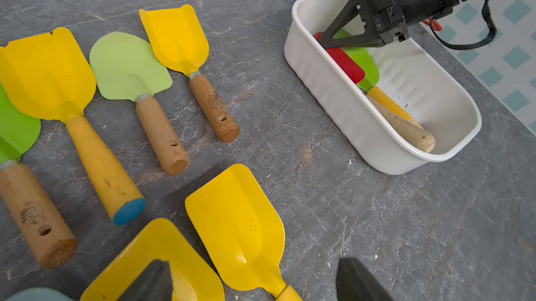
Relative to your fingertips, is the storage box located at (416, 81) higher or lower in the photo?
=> higher
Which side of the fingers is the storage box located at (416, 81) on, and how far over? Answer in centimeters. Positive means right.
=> 24.0
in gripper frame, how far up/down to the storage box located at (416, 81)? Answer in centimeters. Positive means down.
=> 3.3
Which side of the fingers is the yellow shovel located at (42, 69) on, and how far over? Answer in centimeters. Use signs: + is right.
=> -19.8
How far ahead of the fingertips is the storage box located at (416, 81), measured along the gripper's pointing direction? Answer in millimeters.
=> 306
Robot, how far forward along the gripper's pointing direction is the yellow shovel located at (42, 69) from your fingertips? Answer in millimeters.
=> 186
